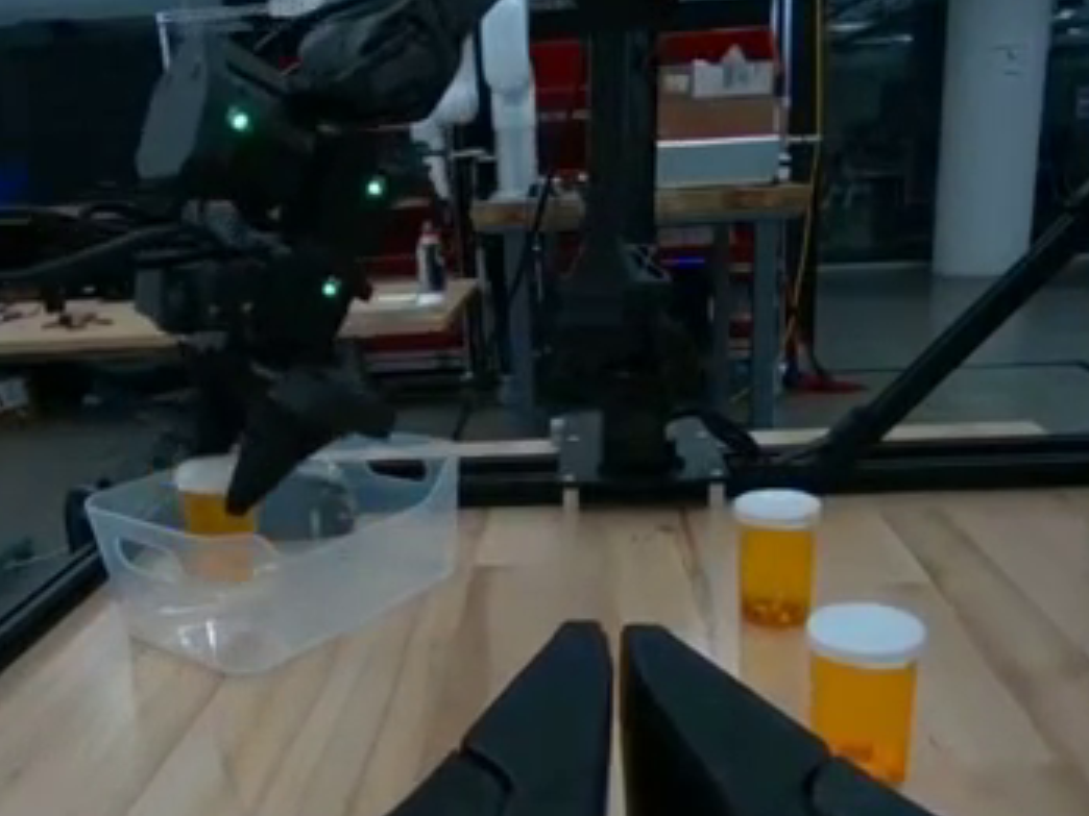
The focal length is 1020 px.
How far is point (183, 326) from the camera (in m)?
0.512
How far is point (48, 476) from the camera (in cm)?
396.5
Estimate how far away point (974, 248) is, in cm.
517.4
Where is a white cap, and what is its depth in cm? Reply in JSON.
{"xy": [858, 633], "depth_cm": 40.5}
